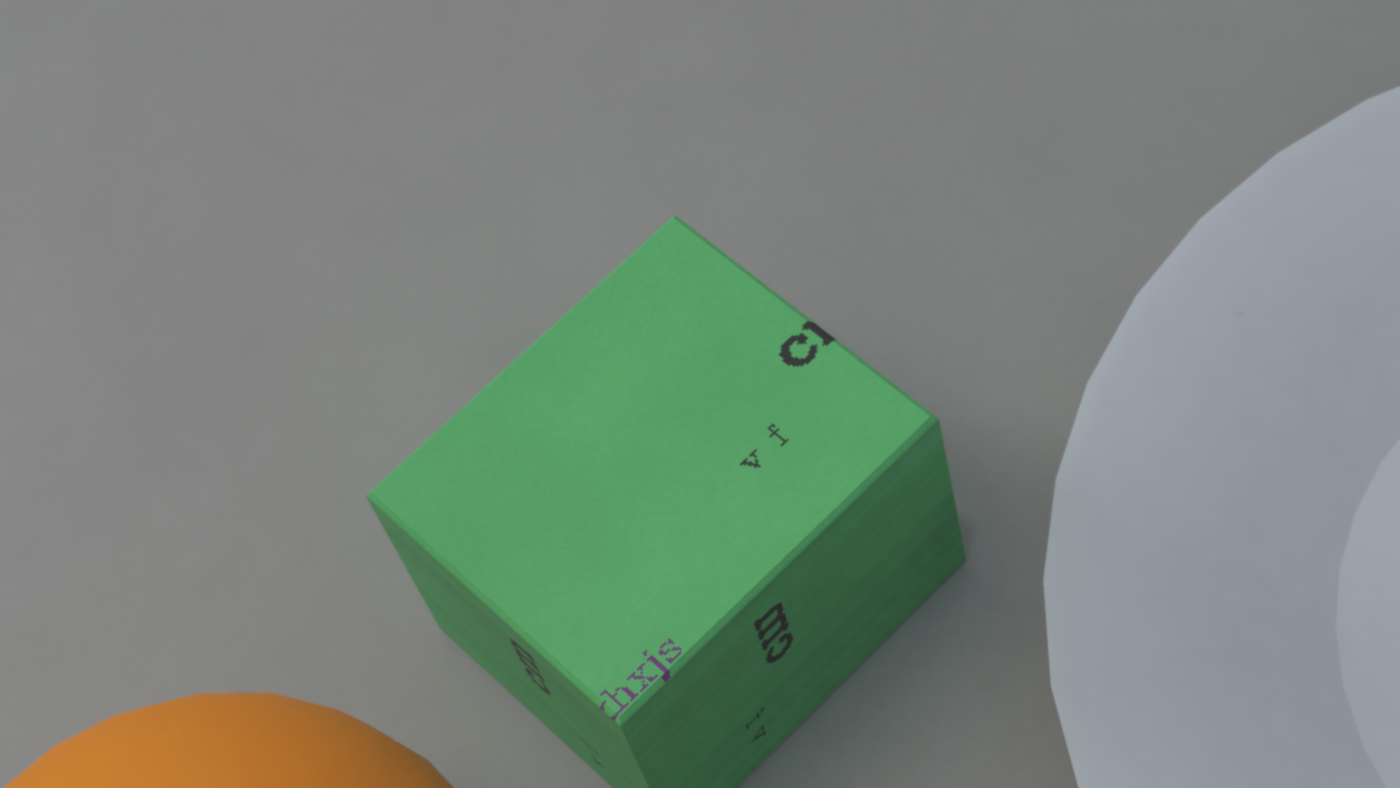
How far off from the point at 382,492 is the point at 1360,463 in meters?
0.146

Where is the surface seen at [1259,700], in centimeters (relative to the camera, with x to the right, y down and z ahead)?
(8.0, 4.4, 41.0)

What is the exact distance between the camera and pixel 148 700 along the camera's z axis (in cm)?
45.1

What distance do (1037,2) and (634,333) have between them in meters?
0.116

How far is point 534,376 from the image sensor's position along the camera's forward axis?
16.37 inches

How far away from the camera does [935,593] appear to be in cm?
43.8

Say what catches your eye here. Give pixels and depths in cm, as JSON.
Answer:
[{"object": "box", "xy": [677, 519], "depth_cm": 40.0}]

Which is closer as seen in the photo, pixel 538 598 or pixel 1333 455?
pixel 538 598

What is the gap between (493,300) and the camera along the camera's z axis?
0.479 metres

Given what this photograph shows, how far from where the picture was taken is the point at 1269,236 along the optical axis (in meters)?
0.440

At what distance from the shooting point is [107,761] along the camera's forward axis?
0.366 m

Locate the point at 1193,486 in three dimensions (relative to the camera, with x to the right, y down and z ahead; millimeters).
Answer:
(73, 14, 425)

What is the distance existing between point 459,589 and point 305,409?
0.257 feet

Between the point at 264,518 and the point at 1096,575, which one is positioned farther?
the point at 264,518

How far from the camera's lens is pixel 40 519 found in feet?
1.549

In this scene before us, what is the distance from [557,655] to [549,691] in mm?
20

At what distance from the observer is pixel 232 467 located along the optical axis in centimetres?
47.1

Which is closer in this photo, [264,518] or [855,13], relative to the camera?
[264,518]
